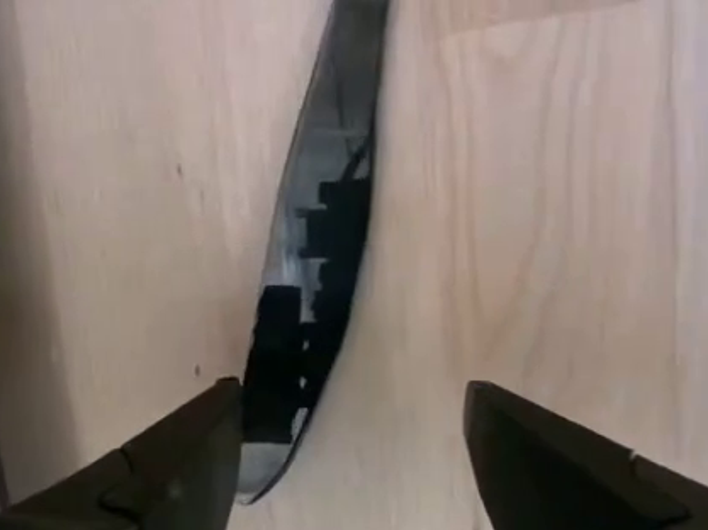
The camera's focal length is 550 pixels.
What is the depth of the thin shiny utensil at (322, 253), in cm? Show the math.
Actual span ~ 2.1 cm
Opposite edges: (268, 243), (360, 260)
Span in pixels = sqrt((360 - 268)**2 + (260 - 243)**2) = 94 px
Depth = focal length * actual span / span in pixels = 550 * 2.1 / 94 = 12.3 cm
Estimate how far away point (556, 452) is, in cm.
7.2
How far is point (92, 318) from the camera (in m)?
0.137
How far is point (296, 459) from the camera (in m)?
0.131
